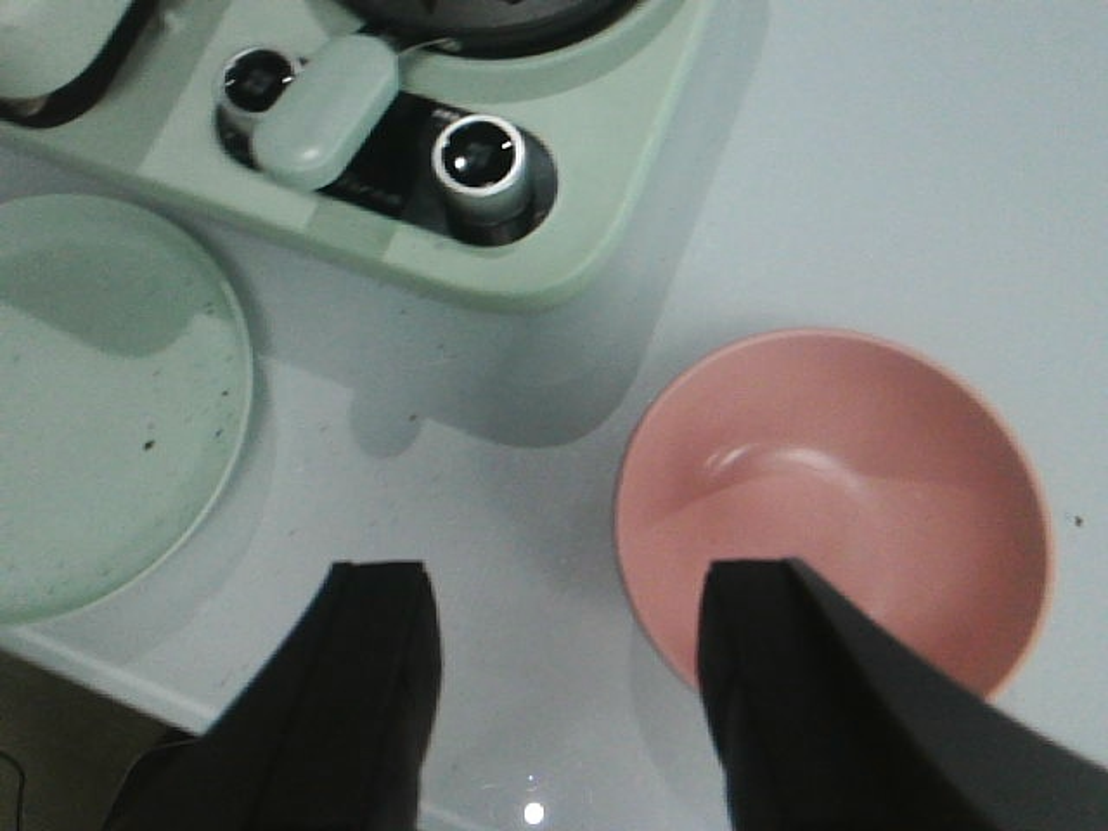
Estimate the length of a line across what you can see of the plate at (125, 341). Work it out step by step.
Real span: about 16.0 cm
Edge pixels: (126, 205), (126, 584)
Span in the image = 584 - 205 = 379 px
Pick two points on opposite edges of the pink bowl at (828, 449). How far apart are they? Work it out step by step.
Real span: about 14.0 cm
Edge pixels: (616, 501), (1046, 517)
Span in the image = sqrt((1046 - 616)^2 + (517 - 501)^2) = 430 px
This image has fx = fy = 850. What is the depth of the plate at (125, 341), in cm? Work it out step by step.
Depth = focal length * real span / span in the image = 850 * 16.0 / 379 = 35.9 cm
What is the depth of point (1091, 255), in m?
0.354
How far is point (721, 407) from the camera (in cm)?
30.3
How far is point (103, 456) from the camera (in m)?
0.354
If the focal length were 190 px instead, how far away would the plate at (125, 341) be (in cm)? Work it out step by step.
Depth = focal length * real span / span in the image = 190 * 16.0 / 379 = 8.0 cm
